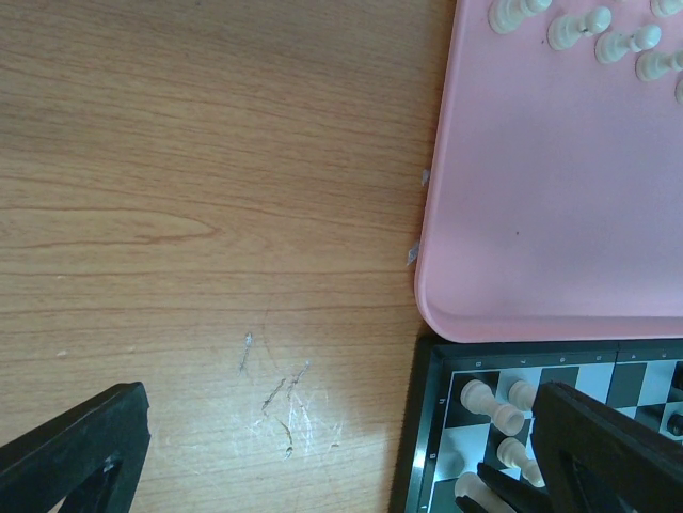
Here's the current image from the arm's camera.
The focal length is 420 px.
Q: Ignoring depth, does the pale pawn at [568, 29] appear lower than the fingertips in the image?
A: no
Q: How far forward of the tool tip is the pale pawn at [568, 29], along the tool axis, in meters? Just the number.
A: 0.167
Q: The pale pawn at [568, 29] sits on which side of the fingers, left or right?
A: right
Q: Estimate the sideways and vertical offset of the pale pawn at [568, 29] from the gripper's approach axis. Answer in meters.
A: right by 0.115 and up by 0.089
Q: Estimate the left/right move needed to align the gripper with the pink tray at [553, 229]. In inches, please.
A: right by 4.9
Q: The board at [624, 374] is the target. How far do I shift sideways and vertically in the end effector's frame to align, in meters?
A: right by 0.188 and down by 0.112
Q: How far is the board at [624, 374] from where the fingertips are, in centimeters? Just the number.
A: 26.2
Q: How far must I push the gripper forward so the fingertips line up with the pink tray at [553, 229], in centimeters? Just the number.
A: 15.7
